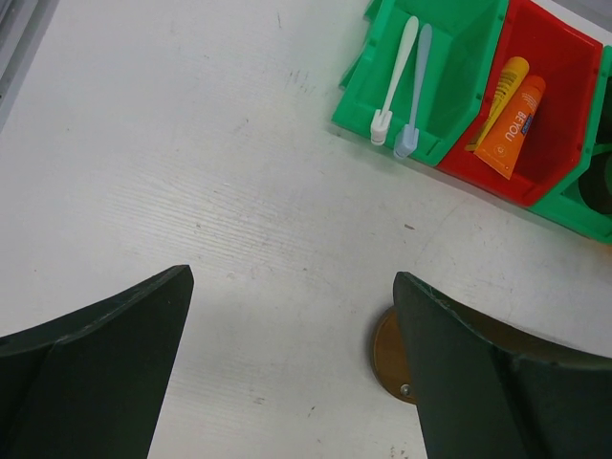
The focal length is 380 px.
Q1. If I wanted my jaws lined up with the adjoining red bin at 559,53, how far would I slide sideways?
A: 28 centimeters to the left B: 28 centimeters to the right
A1. B

Q2. How far is the orange toothpaste tube at 500,147 from where the picture was taken?
A: 5 centimeters B: 10 centimeters C: 20 centimeters D: 39 centimeters
A2. D

Q3. Sideways distance, fingertips to the orange toothpaste tube at 500,147?
A: 21 centimeters to the right B: 21 centimeters to the left
A3. A

Q4. Distance the end effector must still advance to draw even with the adjoining red bin?
A: 33 centimeters B: 17 centimeters C: 9 centimeters
A4. A

